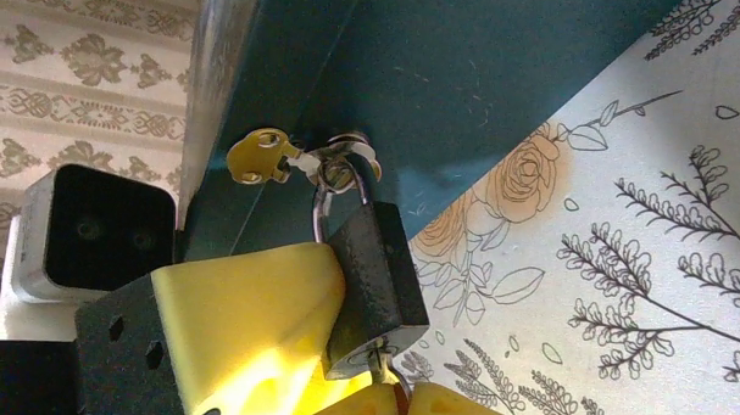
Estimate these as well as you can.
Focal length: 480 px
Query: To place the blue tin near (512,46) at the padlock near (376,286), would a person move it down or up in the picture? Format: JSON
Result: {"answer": "down"}
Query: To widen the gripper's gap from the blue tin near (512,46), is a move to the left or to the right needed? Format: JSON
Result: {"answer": "left"}
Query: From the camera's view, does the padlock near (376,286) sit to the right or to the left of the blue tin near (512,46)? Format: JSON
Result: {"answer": "left"}
